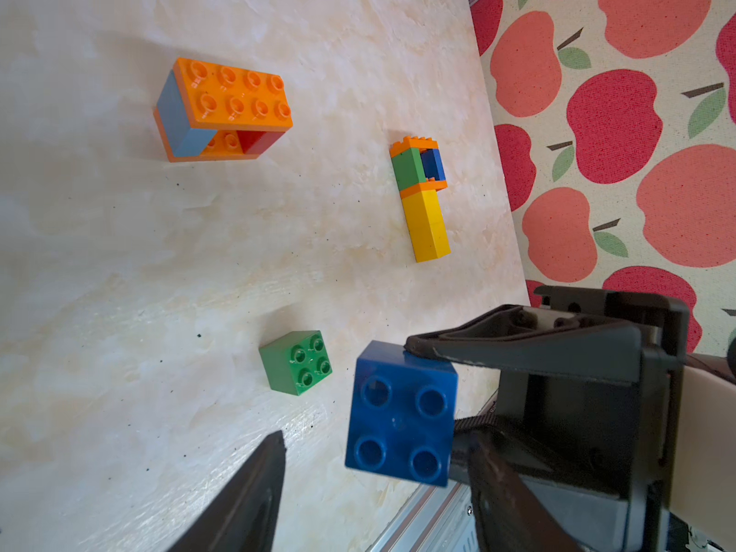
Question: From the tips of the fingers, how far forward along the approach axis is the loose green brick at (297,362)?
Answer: 9.7 cm

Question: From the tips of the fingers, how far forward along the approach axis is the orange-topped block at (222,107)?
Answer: 13.6 cm

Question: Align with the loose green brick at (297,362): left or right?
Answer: left

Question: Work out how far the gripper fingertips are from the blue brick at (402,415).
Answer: 1.3 cm

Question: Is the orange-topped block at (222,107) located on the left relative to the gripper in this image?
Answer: yes

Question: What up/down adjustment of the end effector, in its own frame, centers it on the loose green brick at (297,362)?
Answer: down by 5.7 cm

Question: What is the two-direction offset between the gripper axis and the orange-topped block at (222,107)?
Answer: left by 8.8 cm and up by 8.6 cm

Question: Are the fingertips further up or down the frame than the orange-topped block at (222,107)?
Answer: down

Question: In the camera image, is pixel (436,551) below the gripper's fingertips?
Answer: yes

